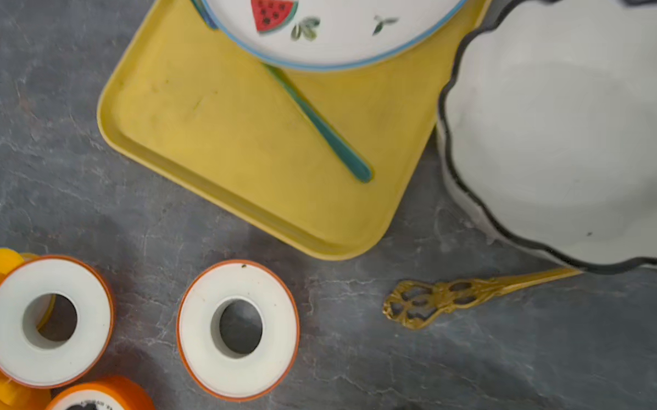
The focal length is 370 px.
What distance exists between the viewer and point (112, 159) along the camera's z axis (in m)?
0.25

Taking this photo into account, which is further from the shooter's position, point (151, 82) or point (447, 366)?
point (151, 82)

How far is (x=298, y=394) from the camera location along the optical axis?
0.715ft

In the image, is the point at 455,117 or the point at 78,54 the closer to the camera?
the point at 455,117

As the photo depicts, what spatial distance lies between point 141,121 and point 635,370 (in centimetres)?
32.4

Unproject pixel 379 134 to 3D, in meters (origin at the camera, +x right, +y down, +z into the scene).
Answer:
(0.030, -0.042, 0.254)

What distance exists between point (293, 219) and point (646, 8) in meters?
0.21

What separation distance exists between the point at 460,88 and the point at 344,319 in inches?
5.44

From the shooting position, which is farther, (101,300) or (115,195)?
(115,195)

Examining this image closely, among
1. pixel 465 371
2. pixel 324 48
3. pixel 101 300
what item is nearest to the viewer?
pixel 101 300

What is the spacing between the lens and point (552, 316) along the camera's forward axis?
23.3cm

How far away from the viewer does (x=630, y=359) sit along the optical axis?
0.23 meters

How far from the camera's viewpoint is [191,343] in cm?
19.9

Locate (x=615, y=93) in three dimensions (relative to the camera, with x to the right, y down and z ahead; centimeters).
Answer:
(15.3, -5.8, 24.8)

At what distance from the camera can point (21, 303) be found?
0.589ft

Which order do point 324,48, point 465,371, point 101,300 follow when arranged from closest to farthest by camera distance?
point 101,300, point 465,371, point 324,48

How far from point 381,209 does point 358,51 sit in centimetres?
9.9

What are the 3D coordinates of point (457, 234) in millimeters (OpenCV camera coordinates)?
(73, 17, 242)

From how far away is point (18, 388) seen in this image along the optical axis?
0.18 metres

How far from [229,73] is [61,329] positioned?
0.21m

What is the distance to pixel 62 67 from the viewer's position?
26.9 centimetres

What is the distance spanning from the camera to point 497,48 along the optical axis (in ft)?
0.78

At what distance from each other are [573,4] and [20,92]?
1.261 ft
